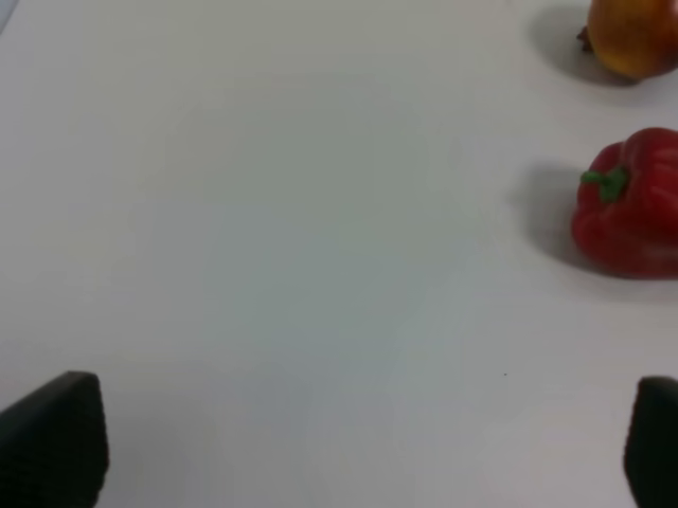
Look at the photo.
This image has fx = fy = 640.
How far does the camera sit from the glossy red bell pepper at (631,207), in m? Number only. 0.303
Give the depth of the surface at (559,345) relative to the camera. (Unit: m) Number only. 0.335
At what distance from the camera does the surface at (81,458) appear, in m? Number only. 0.113
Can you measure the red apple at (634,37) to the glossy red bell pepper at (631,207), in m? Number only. 0.125
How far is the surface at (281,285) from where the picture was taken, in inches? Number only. 13.4
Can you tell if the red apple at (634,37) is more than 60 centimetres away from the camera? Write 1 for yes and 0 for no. 0
